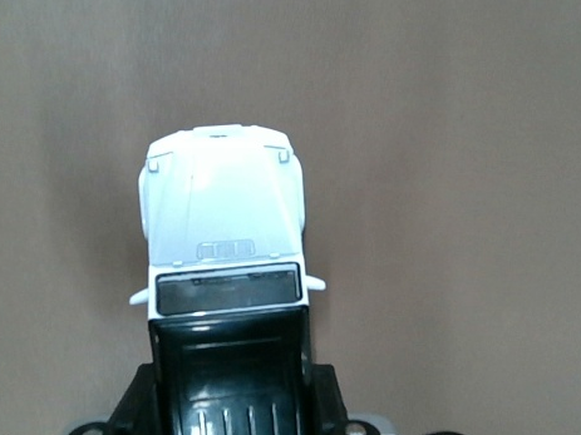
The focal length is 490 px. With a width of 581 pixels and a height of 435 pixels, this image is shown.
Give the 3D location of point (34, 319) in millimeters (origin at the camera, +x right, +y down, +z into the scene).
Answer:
(-90, 36, 167)

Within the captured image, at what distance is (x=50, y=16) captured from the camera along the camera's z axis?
0.514ft

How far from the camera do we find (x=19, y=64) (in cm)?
15.7

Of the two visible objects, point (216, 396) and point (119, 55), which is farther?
point (119, 55)

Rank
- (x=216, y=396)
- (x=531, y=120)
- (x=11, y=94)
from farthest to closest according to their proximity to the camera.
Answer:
(x=531, y=120)
(x=11, y=94)
(x=216, y=396)

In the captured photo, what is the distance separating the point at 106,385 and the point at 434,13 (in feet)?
0.599

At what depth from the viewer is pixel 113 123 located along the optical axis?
0.539 ft

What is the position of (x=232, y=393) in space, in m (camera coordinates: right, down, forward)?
(-0.016, 0.049, 0.137)

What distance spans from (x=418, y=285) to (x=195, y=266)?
9.4cm

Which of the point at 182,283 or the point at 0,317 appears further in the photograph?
the point at 0,317

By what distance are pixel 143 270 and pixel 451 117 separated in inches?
5.03

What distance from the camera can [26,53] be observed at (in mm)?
157

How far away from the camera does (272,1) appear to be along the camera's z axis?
16.9 centimetres

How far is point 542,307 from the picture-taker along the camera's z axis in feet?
0.666

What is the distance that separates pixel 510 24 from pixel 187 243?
147mm

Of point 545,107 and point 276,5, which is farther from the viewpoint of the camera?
point 545,107

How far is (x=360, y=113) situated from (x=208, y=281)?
8.6 centimetres

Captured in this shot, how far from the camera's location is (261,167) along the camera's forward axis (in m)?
0.148

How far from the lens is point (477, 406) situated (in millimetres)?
203

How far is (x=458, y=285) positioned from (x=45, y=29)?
17.7 centimetres

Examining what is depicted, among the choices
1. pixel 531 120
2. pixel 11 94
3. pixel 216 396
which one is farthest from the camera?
pixel 531 120

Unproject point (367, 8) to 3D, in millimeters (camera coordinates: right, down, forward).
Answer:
(28, -76, 176)

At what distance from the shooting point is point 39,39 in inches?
6.18
